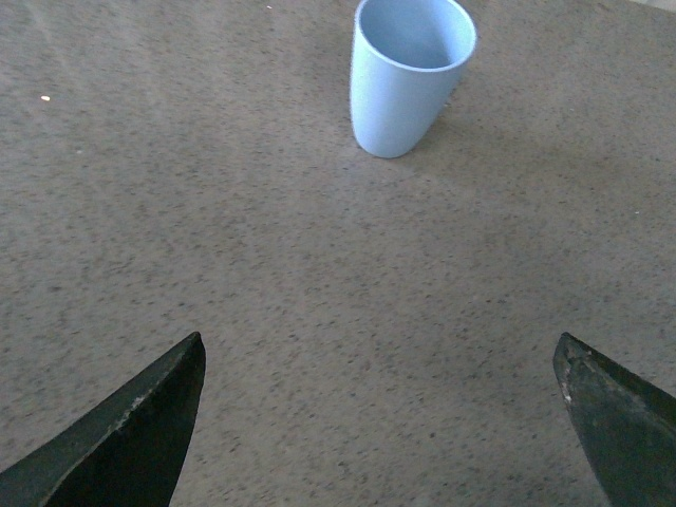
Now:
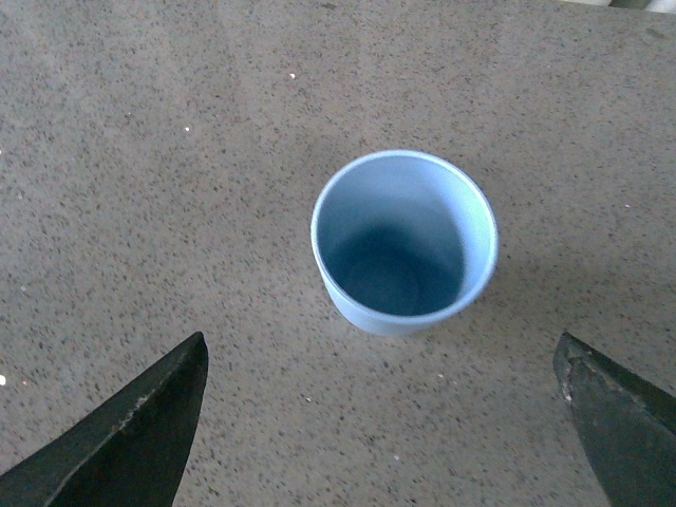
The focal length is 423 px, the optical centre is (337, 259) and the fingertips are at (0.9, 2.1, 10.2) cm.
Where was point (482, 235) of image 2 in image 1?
[465, 39]
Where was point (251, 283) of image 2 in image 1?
[286, 115]
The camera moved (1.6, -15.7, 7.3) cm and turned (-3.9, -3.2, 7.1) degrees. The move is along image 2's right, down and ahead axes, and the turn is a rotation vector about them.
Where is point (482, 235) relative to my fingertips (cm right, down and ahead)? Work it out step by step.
Match in image 1: (465, 39)
Lens distortion: small
Without the rotation = (465, 39) rotated by (3.9, 3.2, -7.1) degrees = (465, -20)
Parallax in y = -20 - 235 = -255 px
Pixels from centre = -20 - 259 = -279 px
Depth = (focal length * move down - pixels from centre * move ahead) / parallax = (423 * (-15.7) - (-279) * 7.3) / (-255) = (-6641.1 - (-2036.7)) / (-255) = -4604.4 / (-255) = 18.1 cm
Right of the camera = (x - centre x) * depth / focal length = (482 - 337) * 18.1 / 423 = 6.2 cm
Down from the camera = (y - centre y) * depth / focal length = (235 - 259) * 18.1 / 423 = -1.0 cm
From the fingertips = (right, down, depth) - fingertips = (6.2, -1.0, 18.1) - (0.9, 2.1, 10.2) = (5.3, -3.1, 7.9) cm
Between the fingers? no
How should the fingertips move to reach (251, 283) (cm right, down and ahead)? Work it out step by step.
Match in image 1: (286, 115)
Lens distortion: small
Without the rotation = (286, 115) rotated by (3.9, 3.2, -7.1) degrees = (289, 89)
Parallax in y = 89 - 283 = -194 px
Pixels from centre = 89 - 259 = -170 px
Depth = (focal length * move down - pixels from centre * move ahead) / parallax = (423 * (-15.7) - (-170) * 7.3) / (-194) = (-6641.1 - (-1241)) / (-194) = -5400.1 / (-194) = 27.8 cm
Right of the camera = (x - centre x) * depth / focal length = (251 - 337) * 27.8 / 423 = -5.7 cm
Down from the camera = (y - centre y) * depth / focal length = (283 - 259) * 27.8 / 423 = 1.6 cm
From the fingertips = (right, down, depth) - fingertips = (-5.7, 1.6, 27.8) - (0.9, 2.1, 10.2) = (-6.6, -0.5, 17.6) cm
Between the fingers? no
